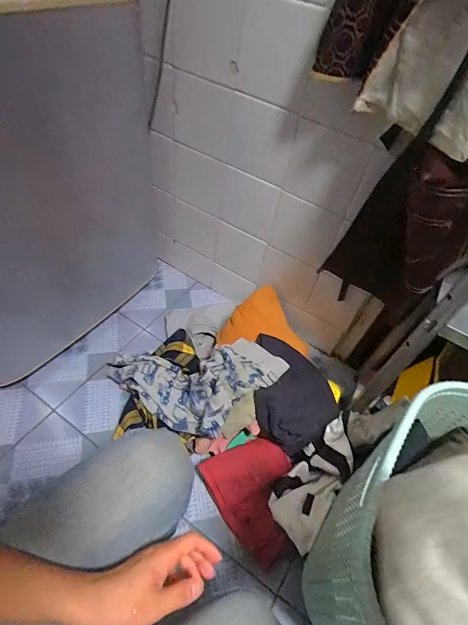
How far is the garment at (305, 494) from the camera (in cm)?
67.8
